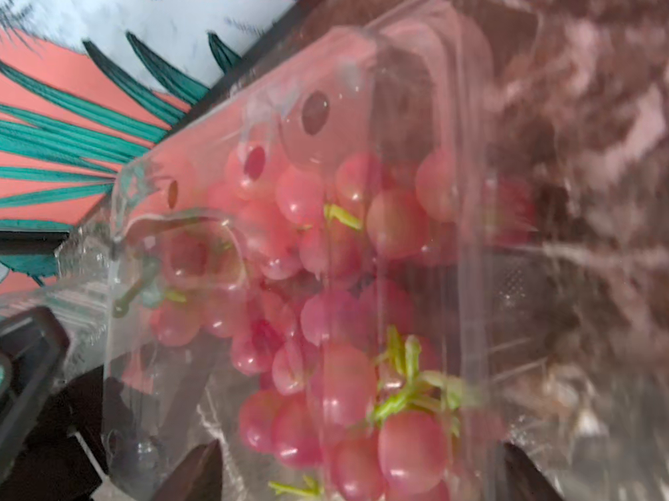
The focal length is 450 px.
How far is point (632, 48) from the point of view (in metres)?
0.108

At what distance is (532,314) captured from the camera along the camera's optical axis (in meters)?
0.130

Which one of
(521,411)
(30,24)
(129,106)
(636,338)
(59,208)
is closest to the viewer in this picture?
(636,338)

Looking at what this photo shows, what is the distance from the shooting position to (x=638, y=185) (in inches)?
4.26

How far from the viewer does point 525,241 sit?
0.429 feet

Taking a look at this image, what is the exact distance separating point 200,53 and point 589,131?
0.846ft

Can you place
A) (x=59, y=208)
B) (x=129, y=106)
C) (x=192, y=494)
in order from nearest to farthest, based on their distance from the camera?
(x=192, y=494)
(x=129, y=106)
(x=59, y=208)

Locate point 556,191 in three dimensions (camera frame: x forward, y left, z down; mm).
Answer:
(123, -63, -16)

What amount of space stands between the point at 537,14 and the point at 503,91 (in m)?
0.022

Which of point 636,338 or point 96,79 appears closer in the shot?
point 636,338

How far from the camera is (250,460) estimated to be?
153mm

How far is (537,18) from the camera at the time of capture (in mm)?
126

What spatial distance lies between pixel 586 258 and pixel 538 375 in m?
0.034

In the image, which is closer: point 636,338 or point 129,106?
point 636,338

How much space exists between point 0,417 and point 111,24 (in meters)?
0.226

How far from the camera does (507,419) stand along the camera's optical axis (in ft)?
0.449

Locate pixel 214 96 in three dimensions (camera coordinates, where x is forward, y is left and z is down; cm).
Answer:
(31.0, 8.5, -10.2)

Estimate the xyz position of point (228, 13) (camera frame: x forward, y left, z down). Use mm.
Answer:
(261, 64, -134)

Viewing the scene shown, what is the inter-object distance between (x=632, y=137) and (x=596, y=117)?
0.010 meters

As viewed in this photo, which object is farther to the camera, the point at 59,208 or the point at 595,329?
the point at 59,208

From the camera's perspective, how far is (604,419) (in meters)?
0.116

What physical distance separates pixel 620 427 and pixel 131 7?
0.950 feet

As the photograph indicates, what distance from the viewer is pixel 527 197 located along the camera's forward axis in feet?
0.428
